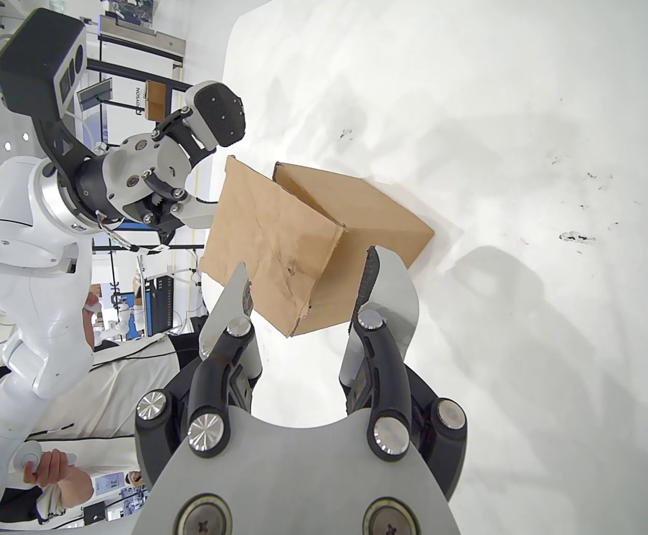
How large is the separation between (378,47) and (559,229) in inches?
6.90

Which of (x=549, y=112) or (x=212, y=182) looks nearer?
(x=549, y=112)

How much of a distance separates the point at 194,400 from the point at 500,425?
0.16 meters

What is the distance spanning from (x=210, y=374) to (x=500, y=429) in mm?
158

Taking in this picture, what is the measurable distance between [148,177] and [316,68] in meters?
0.19

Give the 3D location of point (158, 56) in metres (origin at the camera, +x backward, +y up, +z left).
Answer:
(-3.064, 2.899, 2.284)

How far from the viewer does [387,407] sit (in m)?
0.06

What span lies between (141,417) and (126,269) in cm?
454.3

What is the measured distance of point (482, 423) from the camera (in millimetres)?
144

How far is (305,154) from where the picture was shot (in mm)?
259

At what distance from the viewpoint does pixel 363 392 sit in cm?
7.7

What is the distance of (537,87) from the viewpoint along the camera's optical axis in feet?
0.36

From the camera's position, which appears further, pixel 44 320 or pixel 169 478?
pixel 44 320

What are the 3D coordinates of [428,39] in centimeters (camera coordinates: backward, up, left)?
(-14.8, 14.4, -6.6)

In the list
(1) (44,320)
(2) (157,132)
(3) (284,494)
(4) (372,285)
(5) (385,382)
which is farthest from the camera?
(1) (44,320)

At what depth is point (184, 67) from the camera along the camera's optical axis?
3.02 m

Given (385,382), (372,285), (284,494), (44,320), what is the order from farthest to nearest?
1. (44,320)
2. (372,285)
3. (385,382)
4. (284,494)

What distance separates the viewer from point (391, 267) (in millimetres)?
103

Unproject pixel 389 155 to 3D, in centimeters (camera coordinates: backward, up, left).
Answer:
(-18.0, 8.1, -4.6)

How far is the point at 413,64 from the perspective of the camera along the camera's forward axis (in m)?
0.16

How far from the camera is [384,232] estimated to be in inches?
4.91

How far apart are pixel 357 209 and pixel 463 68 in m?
0.11
